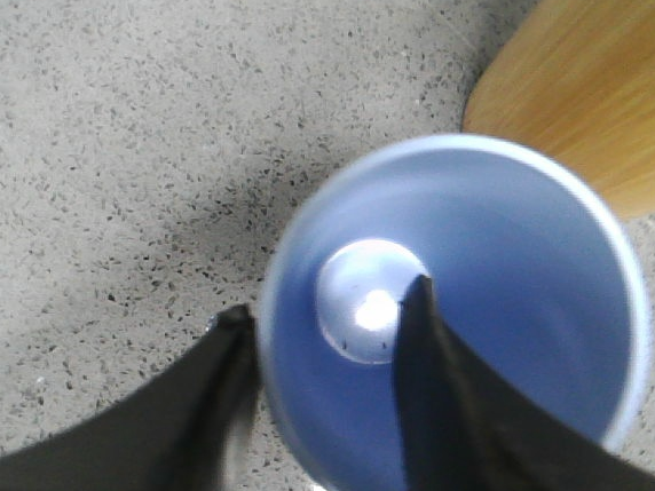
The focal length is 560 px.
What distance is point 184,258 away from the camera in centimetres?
21.4

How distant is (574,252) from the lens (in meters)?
0.121

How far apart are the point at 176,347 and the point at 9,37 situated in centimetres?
13.8

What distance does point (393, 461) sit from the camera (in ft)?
0.421

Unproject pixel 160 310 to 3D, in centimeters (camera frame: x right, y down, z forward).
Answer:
(-6.2, 2.4, 21.1)

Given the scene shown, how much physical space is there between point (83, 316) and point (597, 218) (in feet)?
0.576

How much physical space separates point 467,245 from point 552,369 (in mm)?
41

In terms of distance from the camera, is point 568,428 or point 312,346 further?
point 312,346

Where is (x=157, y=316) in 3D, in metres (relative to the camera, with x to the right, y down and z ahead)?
(-0.063, 0.026, 0.211)

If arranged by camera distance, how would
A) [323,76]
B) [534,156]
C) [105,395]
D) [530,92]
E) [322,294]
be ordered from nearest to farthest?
1. [534,156]
2. [530,92]
3. [322,294]
4. [105,395]
5. [323,76]

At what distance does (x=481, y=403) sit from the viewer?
0.084m

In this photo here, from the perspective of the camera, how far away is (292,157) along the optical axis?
22.2cm

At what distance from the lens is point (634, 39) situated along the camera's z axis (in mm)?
116

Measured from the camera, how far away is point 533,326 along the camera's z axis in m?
0.138

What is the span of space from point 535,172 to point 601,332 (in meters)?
0.036

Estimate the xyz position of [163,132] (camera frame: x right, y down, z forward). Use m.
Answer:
(-0.064, -0.044, 0.220)

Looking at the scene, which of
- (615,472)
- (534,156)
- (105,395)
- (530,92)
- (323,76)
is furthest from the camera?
(323,76)

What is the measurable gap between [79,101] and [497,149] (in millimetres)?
172

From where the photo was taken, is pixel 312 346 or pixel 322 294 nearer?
pixel 312 346

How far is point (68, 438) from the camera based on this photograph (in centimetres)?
7.2

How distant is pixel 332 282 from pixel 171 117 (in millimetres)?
97

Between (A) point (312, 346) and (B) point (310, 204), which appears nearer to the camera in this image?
(B) point (310, 204)

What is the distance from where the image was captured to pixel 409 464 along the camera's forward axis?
0.116 m
